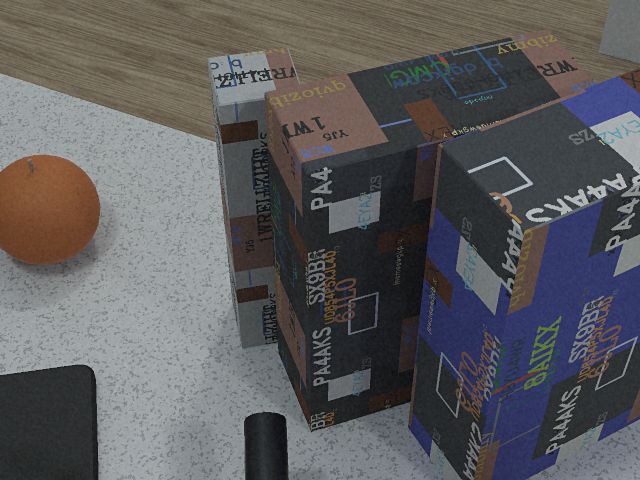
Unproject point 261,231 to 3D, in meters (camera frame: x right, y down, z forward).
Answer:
(-0.033, -0.005, 0.567)

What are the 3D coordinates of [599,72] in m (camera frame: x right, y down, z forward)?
(0.528, -0.316, 1.914)

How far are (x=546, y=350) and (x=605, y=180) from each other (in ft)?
0.318

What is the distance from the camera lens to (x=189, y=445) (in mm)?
591

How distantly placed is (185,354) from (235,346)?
3.2 centimetres

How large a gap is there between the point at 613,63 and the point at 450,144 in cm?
160.6

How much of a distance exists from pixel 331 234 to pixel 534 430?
0.158 m

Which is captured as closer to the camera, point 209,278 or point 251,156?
point 251,156

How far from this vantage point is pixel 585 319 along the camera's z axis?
47.8 cm

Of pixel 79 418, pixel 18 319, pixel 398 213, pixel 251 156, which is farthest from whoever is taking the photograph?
pixel 18 319

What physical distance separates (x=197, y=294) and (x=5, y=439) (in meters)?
0.154

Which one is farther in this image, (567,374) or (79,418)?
(79,418)

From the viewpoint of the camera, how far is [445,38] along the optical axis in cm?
199.2

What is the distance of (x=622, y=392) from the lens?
56.1cm

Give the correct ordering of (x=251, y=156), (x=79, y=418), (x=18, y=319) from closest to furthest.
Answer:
(x=251, y=156), (x=79, y=418), (x=18, y=319)

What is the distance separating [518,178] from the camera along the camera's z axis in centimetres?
42.3

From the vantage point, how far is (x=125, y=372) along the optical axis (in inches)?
24.70

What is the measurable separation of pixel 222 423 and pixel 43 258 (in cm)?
16.7

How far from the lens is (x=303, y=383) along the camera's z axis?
1.905 ft

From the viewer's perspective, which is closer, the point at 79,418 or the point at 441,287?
the point at 441,287

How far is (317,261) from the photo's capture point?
491mm

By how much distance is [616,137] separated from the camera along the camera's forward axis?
441 mm

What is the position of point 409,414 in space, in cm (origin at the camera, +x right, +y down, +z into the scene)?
(5.2, 10.1, 58.8)
